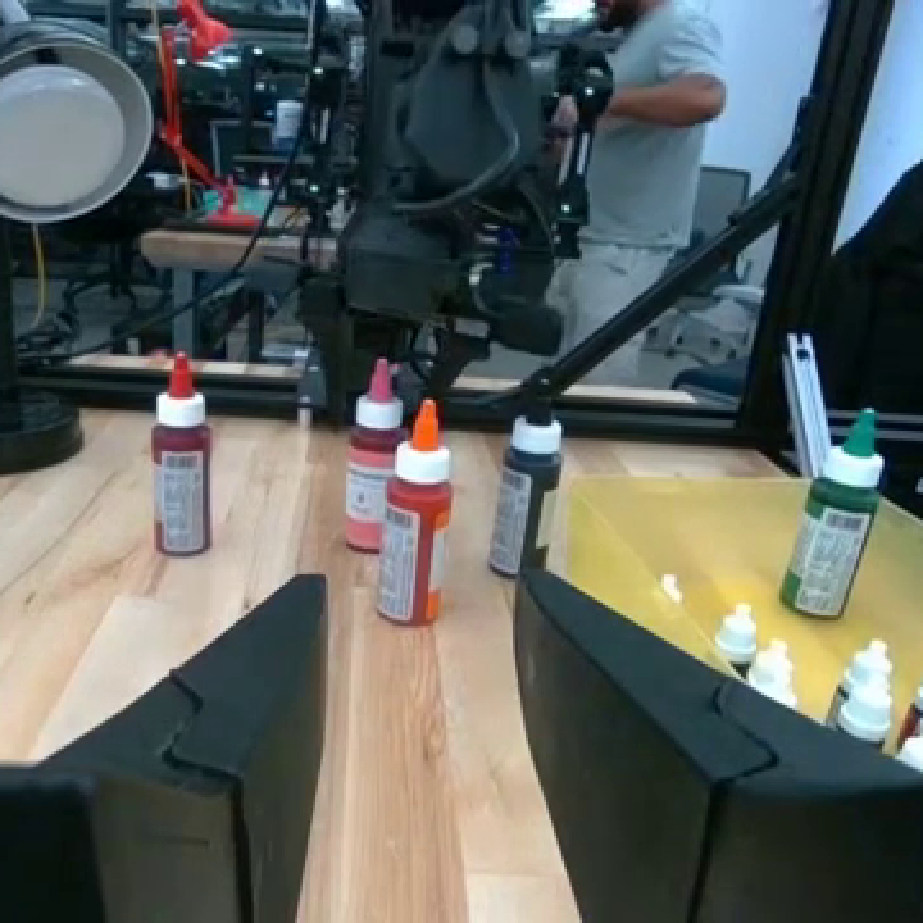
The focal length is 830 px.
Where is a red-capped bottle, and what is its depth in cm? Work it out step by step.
Location: (183, 462)
Endpoints: (182, 352), (182, 555)
Apparent size = 555 - 352 = 203 px
Physical size ~ 12.2 cm
Depth = focal length * physical size / apparent size = 830 * 12.2 / 203 = 49.9 cm
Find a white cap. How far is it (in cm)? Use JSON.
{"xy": [537, 439], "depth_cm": 47.7}
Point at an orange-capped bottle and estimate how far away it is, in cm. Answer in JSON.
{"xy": [414, 519], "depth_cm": 42.6}
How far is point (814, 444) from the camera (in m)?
0.679
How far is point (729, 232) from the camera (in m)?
0.738
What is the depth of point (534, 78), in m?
0.399
